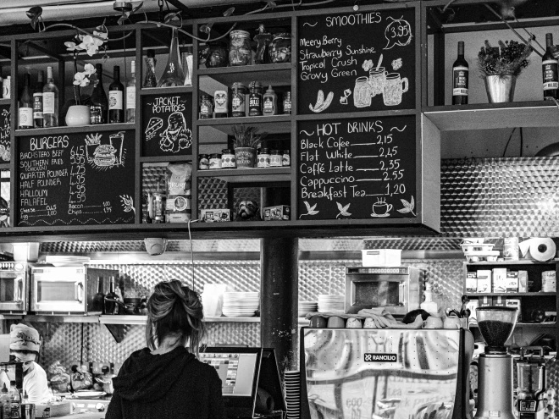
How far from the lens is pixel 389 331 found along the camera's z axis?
13.7 feet

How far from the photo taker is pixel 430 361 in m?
4.11

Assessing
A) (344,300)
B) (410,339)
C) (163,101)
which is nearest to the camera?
(410,339)

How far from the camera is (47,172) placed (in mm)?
5269

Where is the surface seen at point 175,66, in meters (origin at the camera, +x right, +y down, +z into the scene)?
(-0.63, -0.87, 5.08)

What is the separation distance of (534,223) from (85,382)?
171 inches

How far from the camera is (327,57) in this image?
15.3ft

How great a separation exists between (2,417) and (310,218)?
7.14 feet

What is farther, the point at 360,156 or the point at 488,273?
the point at 488,273

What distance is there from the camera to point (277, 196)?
5.41 m

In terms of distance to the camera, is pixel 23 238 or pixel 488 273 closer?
pixel 23 238

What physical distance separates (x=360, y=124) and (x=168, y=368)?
184 cm

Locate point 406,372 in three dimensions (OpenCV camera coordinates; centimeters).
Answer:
(62, 80, 413)

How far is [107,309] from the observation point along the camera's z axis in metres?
8.16

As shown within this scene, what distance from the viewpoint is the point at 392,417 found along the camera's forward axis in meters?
4.11

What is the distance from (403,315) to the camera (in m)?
7.53

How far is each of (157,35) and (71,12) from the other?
0.67 m

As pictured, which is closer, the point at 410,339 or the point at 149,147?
the point at 410,339

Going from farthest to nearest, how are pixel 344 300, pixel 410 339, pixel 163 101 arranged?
pixel 344 300 → pixel 163 101 → pixel 410 339

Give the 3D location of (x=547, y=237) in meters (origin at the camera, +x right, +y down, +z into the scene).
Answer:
(2.36, 0.25, 7.44)

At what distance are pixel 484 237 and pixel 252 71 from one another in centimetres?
359

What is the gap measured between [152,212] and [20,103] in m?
1.25

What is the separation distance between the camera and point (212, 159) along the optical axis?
4870mm
